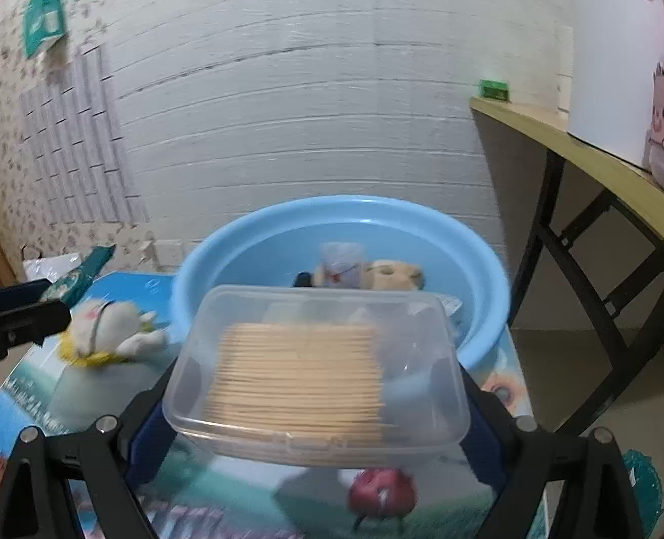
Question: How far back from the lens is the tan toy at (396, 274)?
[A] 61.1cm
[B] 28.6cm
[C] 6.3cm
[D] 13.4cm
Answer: B

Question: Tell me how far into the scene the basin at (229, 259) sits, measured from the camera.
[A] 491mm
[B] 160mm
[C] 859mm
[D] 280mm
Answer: D

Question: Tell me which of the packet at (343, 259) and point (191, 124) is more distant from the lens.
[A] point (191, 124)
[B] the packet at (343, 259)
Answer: A

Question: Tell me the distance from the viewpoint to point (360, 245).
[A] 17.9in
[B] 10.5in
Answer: B

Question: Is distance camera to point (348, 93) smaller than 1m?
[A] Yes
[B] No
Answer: A

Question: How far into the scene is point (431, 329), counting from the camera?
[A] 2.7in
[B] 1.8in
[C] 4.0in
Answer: C

